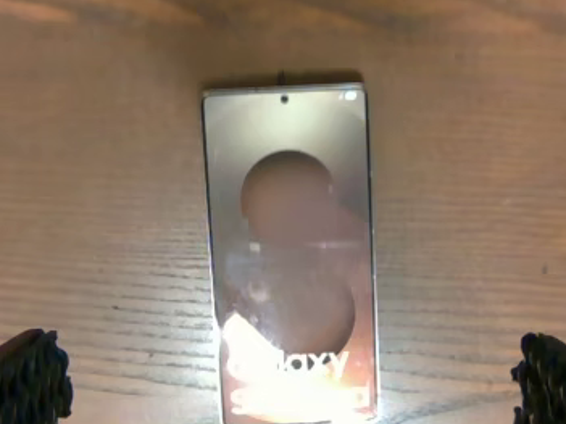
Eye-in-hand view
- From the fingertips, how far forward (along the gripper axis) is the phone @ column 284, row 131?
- About 15.6 centimetres
